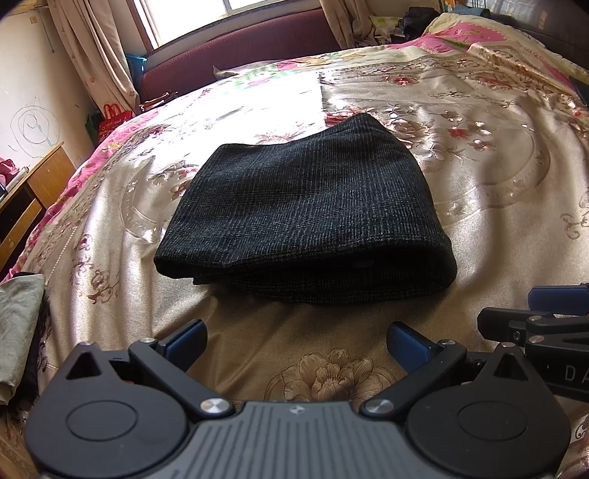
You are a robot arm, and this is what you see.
**Question:** Which sits closer to the camera, the spot at <133, 66> or the spot at <156, 181>, in this frame?
[1] the spot at <133, 66> [2] the spot at <156, 181>
**Answer:** [2]

**Question:** Checking: how far is the spot at <103, 125> from my camera right now?
[1] 73.1 inches [2] 33.7 inches
**Answer:** [1]

**Question:** What's the depth of the spot at <184, 66> in this frame?
[1] 273.1 inches [2] 174.2 inches [3] 70.9 inches [4] 111.1 inches
**Answer:** [3]

**Question:** what is distance of the spot at <267, 67> to the camera
[1] 6.8 inches [2] 41.3 inches [3] 22.6 inches [4] 12.4 inches
**Answer:** [2]

